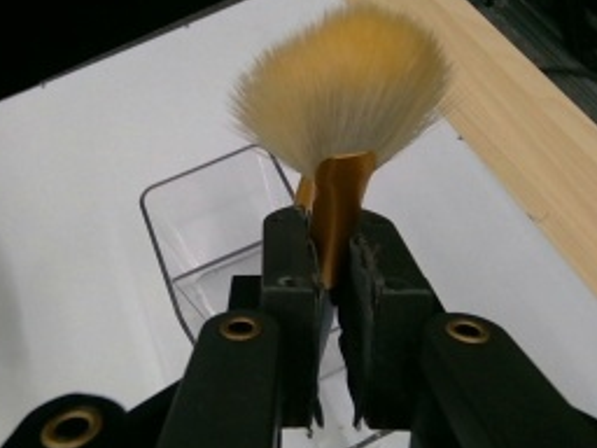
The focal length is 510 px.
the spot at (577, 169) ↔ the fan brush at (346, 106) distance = 34.0 cm
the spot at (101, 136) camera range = 36.7 cm
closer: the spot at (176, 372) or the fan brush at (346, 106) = The fan brush at (346, 106)
